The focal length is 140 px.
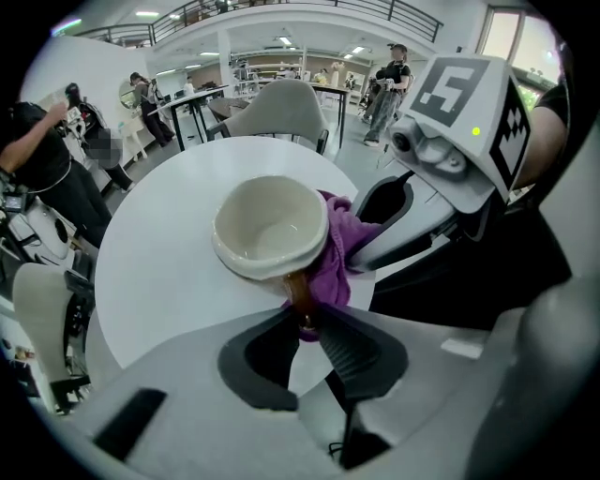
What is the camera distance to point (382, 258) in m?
0.114

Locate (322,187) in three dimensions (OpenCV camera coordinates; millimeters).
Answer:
(29, -87, 237)

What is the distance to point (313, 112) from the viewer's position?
521mm

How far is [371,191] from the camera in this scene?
14.7cm

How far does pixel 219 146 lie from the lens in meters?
0.280

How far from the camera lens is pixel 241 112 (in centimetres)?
52.3

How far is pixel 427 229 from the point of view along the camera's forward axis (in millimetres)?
81

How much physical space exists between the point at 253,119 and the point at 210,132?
0.741ft

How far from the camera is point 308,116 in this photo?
540 mm

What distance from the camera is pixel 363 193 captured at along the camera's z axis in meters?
0.160

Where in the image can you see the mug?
(266,229)

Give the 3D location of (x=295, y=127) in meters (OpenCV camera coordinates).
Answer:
(-0.048, -0.537, 0.596)
